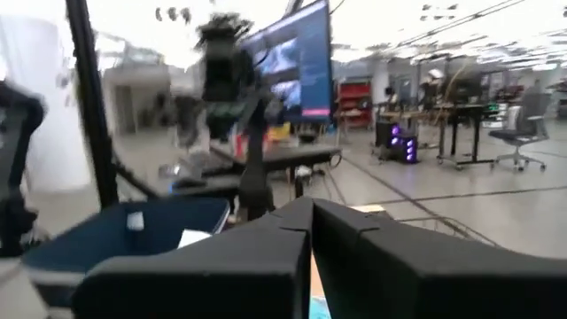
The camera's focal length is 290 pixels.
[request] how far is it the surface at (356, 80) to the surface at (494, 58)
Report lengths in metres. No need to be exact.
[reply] 2.2 m
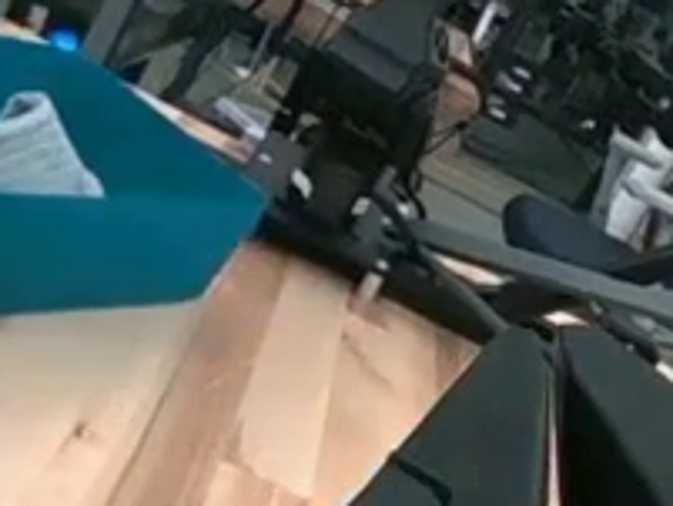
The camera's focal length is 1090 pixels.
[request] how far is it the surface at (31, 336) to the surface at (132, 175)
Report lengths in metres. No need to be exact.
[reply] 0.2 m
